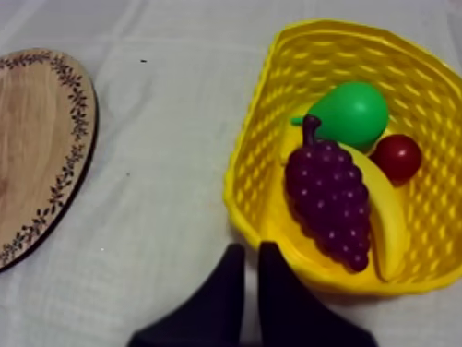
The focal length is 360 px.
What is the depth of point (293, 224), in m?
0.309
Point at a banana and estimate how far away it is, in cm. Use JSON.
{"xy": [391, 221], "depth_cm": 28.6}
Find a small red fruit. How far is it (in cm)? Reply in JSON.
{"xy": [396, 157], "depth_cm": 30.9}
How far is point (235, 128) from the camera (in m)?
0.356
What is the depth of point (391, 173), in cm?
31.4
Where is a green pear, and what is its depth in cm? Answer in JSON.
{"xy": [352, 112], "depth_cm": 31.0}
